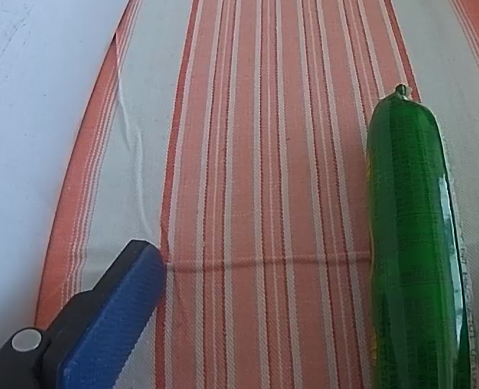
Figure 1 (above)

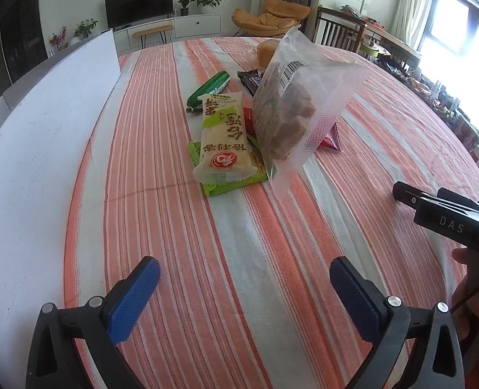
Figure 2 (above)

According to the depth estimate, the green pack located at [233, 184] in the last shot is 5.7 in from the camera.
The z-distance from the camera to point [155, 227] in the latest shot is 5.2 in.
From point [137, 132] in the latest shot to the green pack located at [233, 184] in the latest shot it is 5.1 in.
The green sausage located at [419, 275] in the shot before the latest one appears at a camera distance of 3.5 in.
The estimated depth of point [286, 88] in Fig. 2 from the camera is 4.4 in.
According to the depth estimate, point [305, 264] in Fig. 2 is 4.9 in from the camera.
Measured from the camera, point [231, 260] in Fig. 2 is 4.9 in away.
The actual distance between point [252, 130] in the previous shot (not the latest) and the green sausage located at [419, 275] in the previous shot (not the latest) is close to 2.9 in.
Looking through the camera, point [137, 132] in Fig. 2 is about 7.5 in away.
